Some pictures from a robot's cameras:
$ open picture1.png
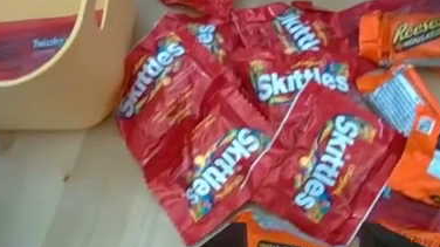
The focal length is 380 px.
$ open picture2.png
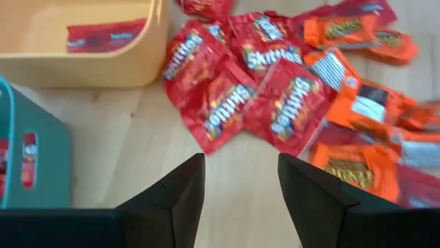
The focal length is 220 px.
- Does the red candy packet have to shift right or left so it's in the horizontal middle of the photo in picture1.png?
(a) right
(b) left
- b
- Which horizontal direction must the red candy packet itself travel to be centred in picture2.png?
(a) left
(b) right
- a
